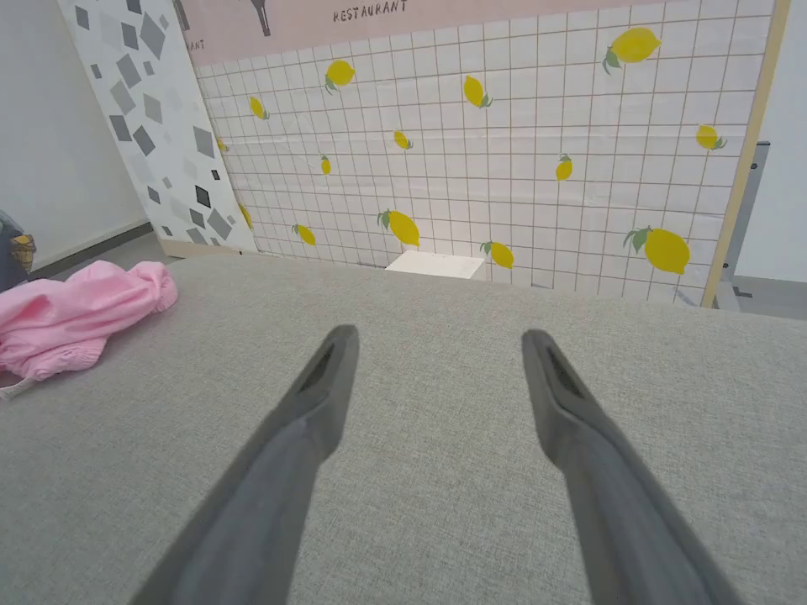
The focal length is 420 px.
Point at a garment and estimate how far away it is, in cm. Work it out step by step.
Position in the image: (34, 334)
Edges: (41, 279), (71, 370)
Size in the image = √((71 − 41)² + (370 − 279)²) = 96 px
Physical size ≈ 8.2 cm
Distance from the camera = focal length × physical size ÷ size in the image = 420 × 8.2 ÷ 96 = 35.9 cm
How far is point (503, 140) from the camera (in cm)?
82.1
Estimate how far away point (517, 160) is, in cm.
82.8
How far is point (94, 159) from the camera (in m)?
1.69
